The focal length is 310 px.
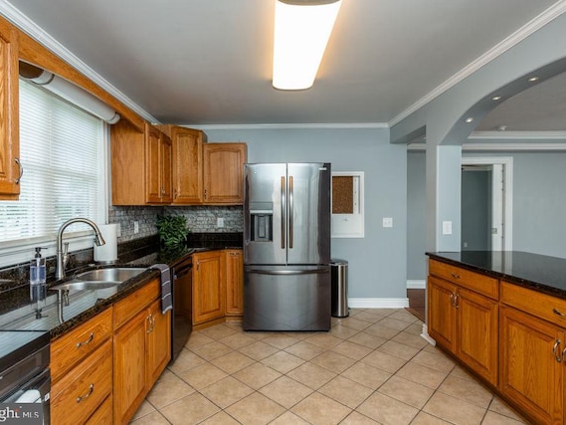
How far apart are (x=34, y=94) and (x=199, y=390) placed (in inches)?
92.2

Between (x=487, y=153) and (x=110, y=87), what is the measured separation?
505 cm

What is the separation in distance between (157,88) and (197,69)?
2.01ft

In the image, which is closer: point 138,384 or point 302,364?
point 138,384

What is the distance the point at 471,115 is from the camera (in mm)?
2529

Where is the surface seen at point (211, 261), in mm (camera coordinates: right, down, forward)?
(-803, 549, 3518)

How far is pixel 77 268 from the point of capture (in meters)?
2.42

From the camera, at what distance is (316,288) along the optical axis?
3.29 meters

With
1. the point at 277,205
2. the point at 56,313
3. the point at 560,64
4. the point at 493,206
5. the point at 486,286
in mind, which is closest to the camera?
the point at 56,313

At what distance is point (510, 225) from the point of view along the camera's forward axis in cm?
464

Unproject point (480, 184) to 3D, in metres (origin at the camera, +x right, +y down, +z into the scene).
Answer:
(4.11, -0.58, 6.28)

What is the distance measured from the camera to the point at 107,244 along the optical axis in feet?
8.65

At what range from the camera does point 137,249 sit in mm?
3366

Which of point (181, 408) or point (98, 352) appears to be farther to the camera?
point (181, 408)

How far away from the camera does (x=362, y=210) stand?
408 cm

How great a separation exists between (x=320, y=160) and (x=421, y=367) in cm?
260

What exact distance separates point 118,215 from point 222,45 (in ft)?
6.42

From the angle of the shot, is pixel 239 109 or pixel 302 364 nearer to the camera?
pixel 302 364

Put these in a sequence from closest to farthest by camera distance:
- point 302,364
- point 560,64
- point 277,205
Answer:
point 560,64, point 302,364, point 277,205

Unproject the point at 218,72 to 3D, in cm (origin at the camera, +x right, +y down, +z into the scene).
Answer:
(-52, -115, 255)

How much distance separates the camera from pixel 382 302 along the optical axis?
4081 millimetres

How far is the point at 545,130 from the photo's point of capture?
171 inches

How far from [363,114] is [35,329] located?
11.6 ft
